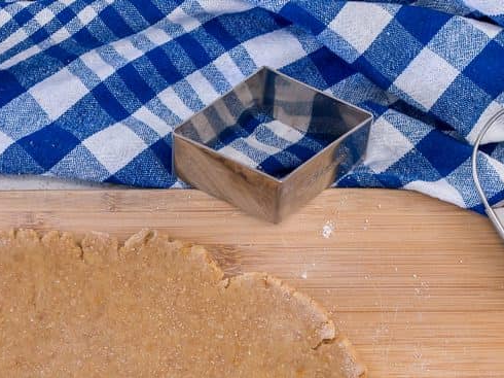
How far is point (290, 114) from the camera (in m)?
0.754
